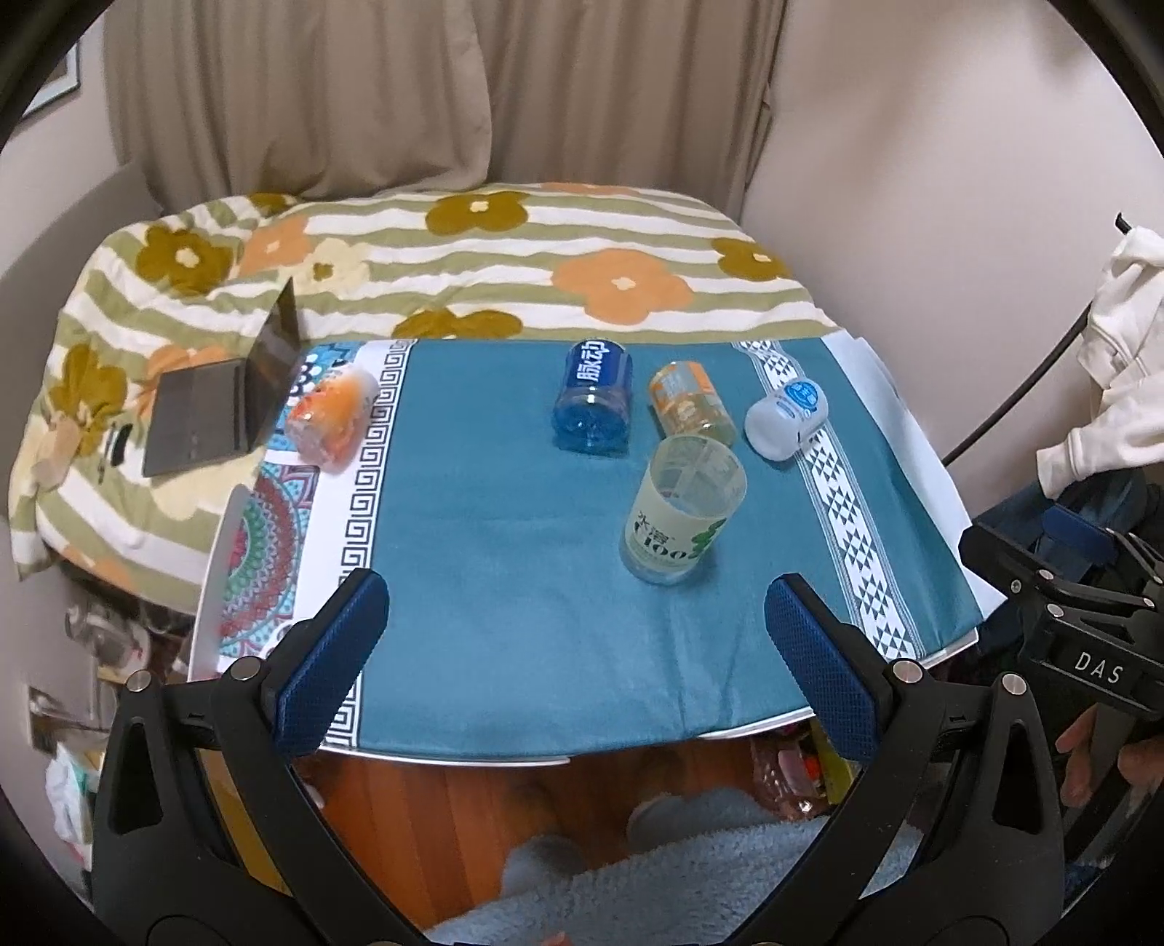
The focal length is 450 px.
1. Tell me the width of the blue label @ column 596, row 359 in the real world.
4.8cm
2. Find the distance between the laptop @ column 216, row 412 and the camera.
59.2cm
